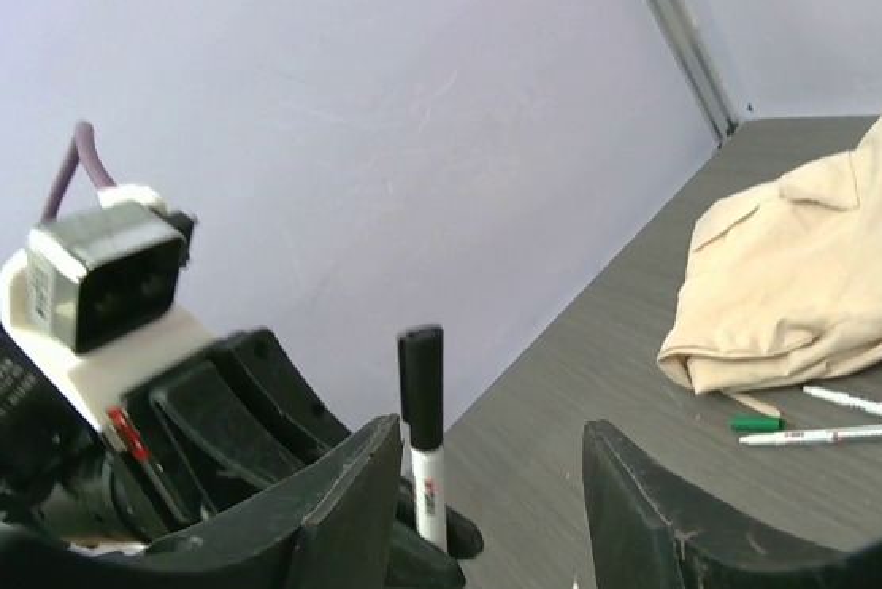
Measured at the fingertips, my distance to the black cap is 1.8 inches.
Counting only the direction the gripper points, the green stub near 749,424 is ahead of the jaw tips by 8.2 inches.
With respect to the gripper tips, the lateral displacement of the green stub near 749,424 is 8.3 inches to the right.
